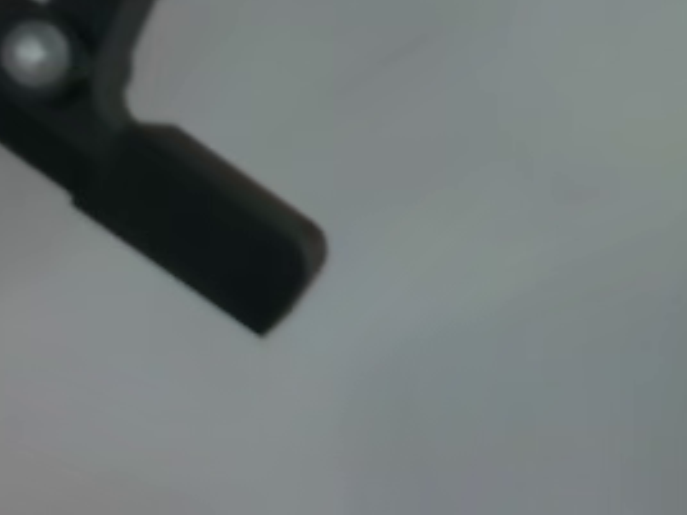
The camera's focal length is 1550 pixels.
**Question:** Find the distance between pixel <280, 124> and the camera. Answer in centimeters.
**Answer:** 21

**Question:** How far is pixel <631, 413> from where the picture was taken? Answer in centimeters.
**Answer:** 20

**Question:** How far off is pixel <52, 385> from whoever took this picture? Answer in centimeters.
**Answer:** 21

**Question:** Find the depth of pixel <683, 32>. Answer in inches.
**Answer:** 8

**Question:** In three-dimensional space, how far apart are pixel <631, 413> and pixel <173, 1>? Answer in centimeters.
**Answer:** 8

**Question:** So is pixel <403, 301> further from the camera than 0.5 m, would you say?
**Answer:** no

